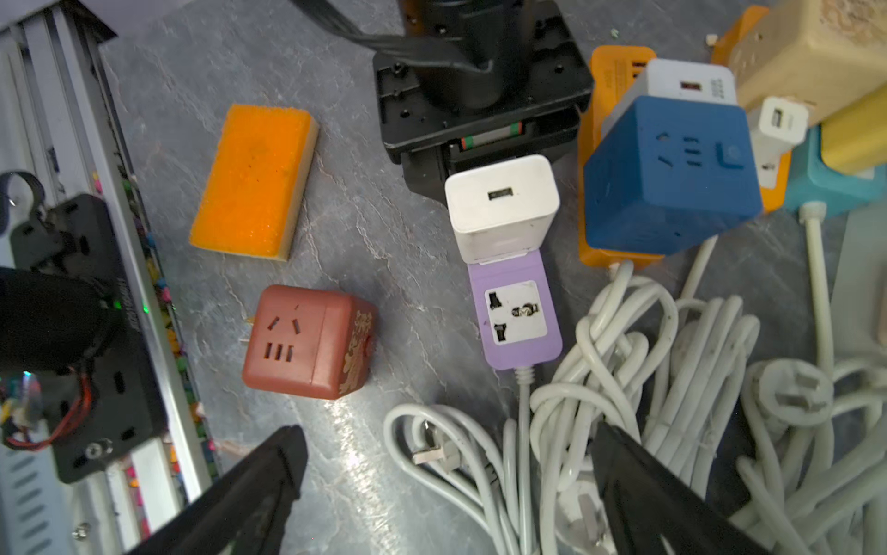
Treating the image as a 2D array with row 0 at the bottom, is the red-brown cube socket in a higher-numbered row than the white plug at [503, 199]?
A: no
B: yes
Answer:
A: no
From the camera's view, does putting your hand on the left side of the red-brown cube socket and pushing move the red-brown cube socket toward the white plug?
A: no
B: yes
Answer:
B: yes
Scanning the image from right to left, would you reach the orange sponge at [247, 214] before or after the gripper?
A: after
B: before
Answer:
A: after
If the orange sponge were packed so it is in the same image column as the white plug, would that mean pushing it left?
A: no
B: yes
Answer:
A: no
